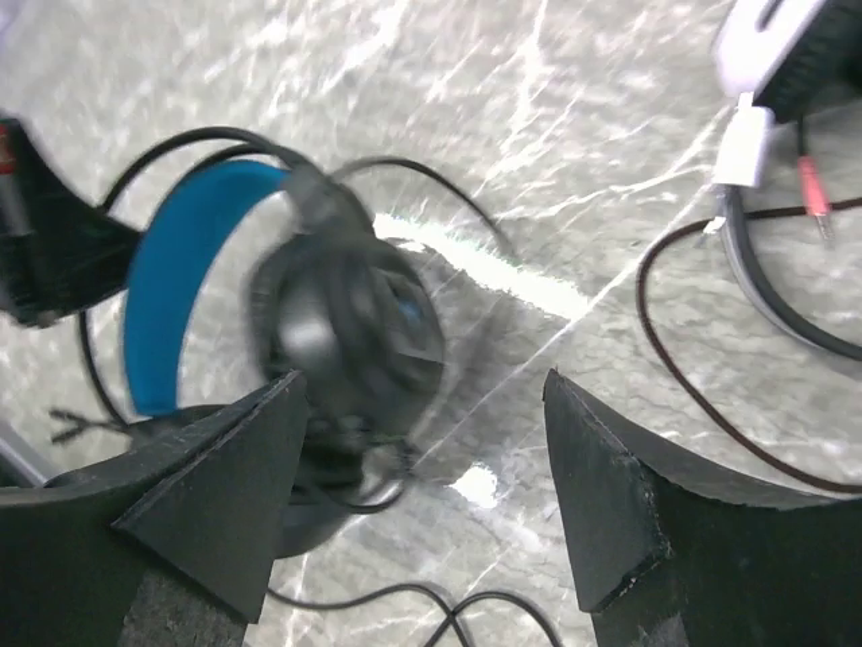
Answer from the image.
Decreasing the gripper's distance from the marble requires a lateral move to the right.
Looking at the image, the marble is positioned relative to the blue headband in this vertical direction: up.
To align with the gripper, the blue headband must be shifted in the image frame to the right.
